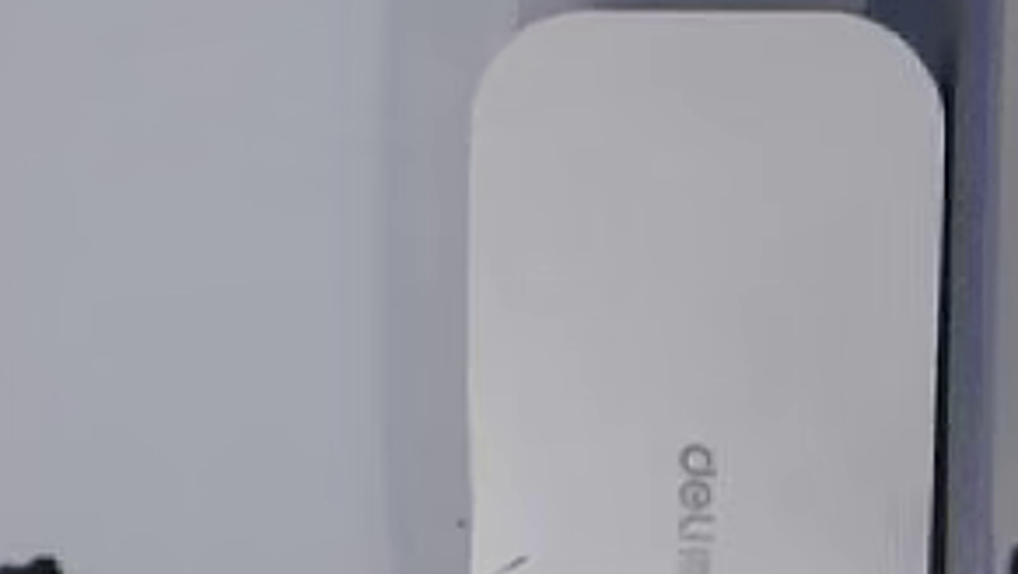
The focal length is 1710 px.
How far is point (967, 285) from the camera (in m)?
0.254
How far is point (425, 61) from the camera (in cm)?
25.2
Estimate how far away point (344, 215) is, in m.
0.257
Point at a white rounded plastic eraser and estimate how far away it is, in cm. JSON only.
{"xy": [704, 190], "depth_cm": 21.9}
